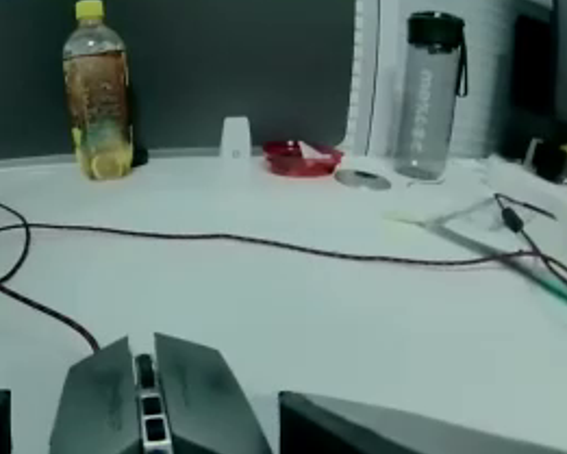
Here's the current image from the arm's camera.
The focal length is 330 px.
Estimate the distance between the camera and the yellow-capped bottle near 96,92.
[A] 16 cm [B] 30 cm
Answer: [B] 30 cm
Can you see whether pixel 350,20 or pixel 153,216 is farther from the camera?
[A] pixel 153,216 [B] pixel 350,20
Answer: [B] pixel 350,20
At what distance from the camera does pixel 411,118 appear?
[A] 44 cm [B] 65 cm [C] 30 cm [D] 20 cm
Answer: [A] 44 cm
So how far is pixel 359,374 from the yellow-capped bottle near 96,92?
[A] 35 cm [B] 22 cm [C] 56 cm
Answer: [A] 35 cm
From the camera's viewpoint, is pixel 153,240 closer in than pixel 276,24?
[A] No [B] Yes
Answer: [B] Yes
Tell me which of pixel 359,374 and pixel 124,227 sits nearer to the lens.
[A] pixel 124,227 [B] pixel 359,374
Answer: [B] pixel 359,374
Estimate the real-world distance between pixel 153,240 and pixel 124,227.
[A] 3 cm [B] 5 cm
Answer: [A] 3 cm
